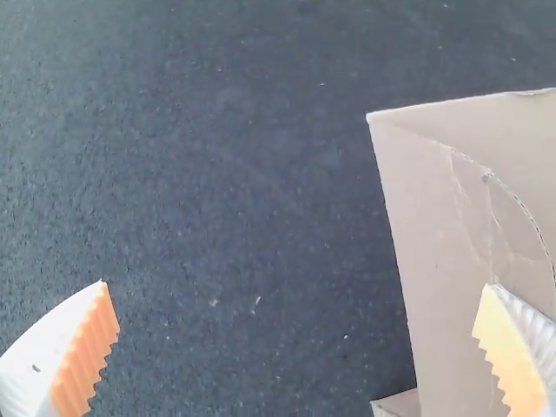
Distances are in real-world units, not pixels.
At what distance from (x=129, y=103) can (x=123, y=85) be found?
1.8 centimetres

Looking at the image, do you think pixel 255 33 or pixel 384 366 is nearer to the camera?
pixel 384 366

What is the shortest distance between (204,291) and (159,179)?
3.11 inches

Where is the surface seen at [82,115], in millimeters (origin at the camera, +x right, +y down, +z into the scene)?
(-159, -74, 310)

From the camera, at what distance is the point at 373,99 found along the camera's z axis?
32.2cm

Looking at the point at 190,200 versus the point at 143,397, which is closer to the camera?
the point at 143,397

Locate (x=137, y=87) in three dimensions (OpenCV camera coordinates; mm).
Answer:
(-117, -94, 318)

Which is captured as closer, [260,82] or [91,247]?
[91,247]

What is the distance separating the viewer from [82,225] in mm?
288

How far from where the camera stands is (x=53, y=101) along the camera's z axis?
314mm

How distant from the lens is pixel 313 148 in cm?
30.9

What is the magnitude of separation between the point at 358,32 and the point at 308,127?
0.306ft

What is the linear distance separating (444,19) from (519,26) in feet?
0.255

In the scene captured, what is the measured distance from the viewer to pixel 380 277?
286 mm

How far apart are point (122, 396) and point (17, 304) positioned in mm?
99

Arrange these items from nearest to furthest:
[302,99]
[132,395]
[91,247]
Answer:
[132,395] → [91,247] → [302,99]

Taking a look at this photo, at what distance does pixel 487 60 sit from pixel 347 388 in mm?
268

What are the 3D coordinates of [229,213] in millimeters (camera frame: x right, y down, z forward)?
(-43, -2, 294)

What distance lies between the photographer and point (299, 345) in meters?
0.273

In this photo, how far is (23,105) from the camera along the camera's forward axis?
31.3cm

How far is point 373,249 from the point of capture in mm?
291

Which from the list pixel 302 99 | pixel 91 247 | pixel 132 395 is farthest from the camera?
pixel 302 99

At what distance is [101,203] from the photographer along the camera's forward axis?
29.2 cm
